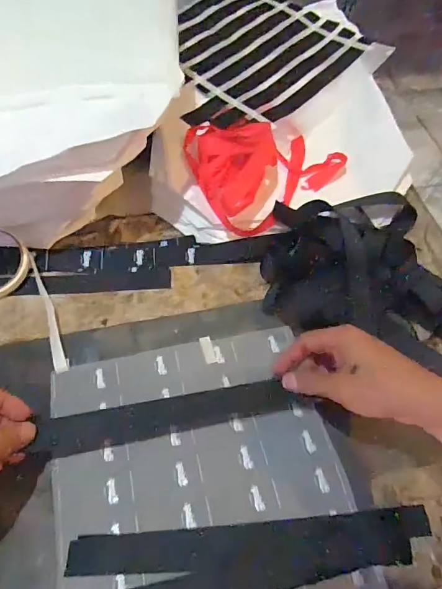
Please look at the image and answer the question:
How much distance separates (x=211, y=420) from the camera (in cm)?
41.2

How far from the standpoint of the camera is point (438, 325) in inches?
18.73

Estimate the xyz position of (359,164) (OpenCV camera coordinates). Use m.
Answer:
(0.186, -0.175, 0.563)

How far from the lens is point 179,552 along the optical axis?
34.9 centimetres

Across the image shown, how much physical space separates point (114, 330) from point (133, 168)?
0.752ft

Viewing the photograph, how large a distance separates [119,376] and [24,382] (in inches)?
3.60

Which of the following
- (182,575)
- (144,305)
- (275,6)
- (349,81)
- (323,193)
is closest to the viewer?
(182,575)

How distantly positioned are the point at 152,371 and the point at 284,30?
603mm

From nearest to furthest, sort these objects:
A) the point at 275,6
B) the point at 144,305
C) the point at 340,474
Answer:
the point at 340,474 < the point at 144,305 < the point at 275,6

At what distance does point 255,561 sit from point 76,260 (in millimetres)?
363

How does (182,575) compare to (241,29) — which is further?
(241,29)

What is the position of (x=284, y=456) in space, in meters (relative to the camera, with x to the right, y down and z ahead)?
(0.059, 0.153, 0.395)

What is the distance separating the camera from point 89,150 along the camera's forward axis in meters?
0.414

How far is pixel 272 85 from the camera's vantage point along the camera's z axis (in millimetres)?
639

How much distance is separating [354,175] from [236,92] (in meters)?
0.223

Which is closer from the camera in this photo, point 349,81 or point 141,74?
point 141,74

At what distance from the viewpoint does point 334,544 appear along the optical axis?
358mm

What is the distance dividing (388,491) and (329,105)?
20.50 inches

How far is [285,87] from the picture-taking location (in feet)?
2.090

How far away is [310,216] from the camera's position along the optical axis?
1.692ft

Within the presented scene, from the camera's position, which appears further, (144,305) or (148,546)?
(144,305)

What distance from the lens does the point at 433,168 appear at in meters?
1.165

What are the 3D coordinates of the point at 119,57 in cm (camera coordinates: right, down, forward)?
(-13.9, -32.6, 57.4)
